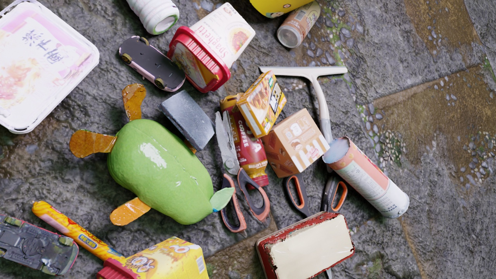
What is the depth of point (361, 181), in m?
0.716
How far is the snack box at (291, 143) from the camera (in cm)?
69.4
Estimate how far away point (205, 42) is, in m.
0.573
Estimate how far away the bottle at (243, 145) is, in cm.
65.9
